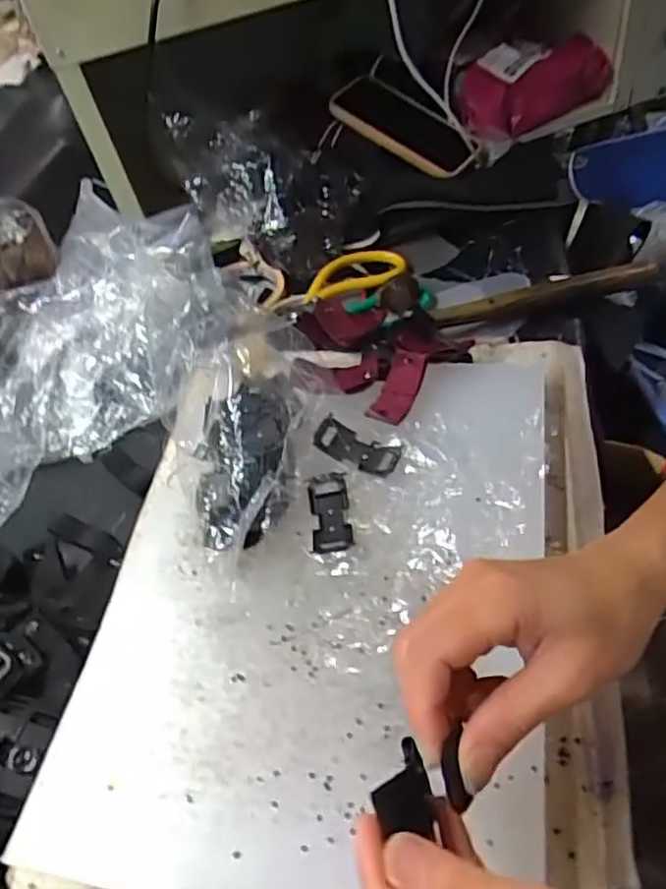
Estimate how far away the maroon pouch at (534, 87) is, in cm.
73.5
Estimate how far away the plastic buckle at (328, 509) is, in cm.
41.8
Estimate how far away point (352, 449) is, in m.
0.438
